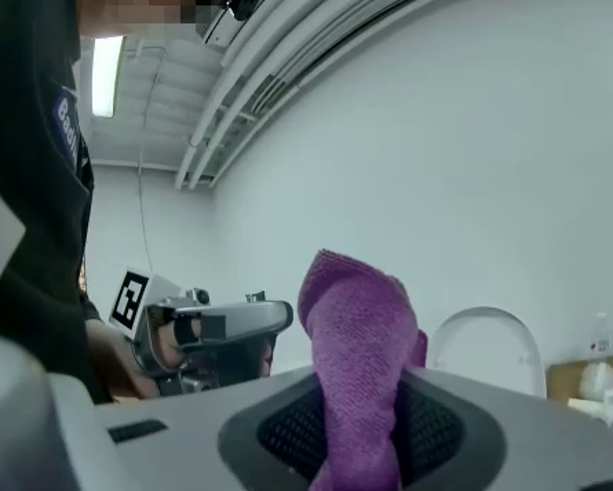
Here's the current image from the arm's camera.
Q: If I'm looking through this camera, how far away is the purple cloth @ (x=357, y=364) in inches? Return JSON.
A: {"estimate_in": 3.0}
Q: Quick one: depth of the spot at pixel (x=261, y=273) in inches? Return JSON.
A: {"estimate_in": 70.0}
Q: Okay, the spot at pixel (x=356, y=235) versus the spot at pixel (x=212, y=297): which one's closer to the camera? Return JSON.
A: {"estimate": "spot at pixel (x=356, y=235)"}
